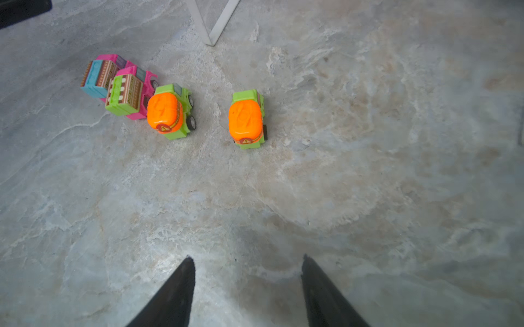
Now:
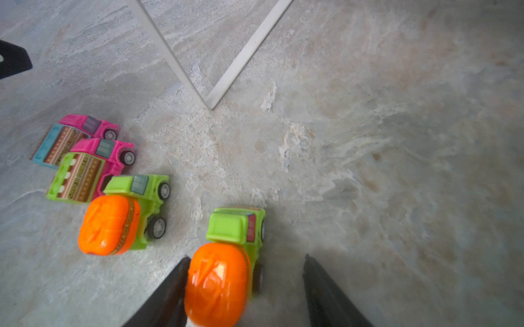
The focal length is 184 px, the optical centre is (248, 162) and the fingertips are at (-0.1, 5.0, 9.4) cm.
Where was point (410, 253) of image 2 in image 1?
[346, 104]
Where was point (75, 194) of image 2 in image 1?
[131, 101]
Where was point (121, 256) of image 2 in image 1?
[166, 148]
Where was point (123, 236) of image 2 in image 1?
[178, 115]
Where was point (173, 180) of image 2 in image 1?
[194, 96]
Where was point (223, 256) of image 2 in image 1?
[247, 103]
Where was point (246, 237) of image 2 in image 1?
[257, 99]
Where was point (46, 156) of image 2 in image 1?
[96, 81]
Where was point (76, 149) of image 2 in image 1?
[120, 74]
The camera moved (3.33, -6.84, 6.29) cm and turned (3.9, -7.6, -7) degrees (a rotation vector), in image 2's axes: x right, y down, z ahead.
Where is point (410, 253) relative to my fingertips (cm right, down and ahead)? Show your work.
Match in image 1: (346, 104)
Lens distortion: small, but non-square pixels can throw off triangulation
Estimated depth ≈ 9.2 cm
Right of the camera ≈ 8.1 cm
Down from the camera ≈ 4.2 cm
Offset = (right, down, depth) − fingertips = (8.1, 4.2, 9.2) − (-0.1, 5.0, 9.4) = (8.2, -0.8, -0.2) cm
Would closing now pinch that exact spot? no
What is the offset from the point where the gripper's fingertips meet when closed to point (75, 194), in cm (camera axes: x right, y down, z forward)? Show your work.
Match in image 1: (131, 101)
Lens distortion: small
Corrected for the turn = (131, 101) rotated by (-3.9, 7.6, 7) degrees = (171, 107)
Disparity in x = 171 − 75 = 96 px
Pixels from centre = 171 − 248 = -77 px
Depth = (focal length × move right − pixels from centre × move ahead) ÷ disparity = (184 × 3.33 − (-77) × 6.29) ÷ 96 = (612.72 − (-484.33)) ÷ 96 = 1097.05 ÷ 96 = 11.4 cm
Right of the camera = (x − centre x) × depth ÷ focal length = (75 − 248) × 11.4 ÷ 184 = -10.7 cm
Down from the camera = (y − centre y) × depth ÷ focal length = (194 − 162) × 11.4 ÷ 184 = 2.0 cm
Offset = (right, down, depth) − fingertips = (-10.7, 2.0, 11.4) − (-0.1, 5.0, 9.4) = (-10.6, -3.0, 2.0) cm
Would closing now pinch that exact spot? no
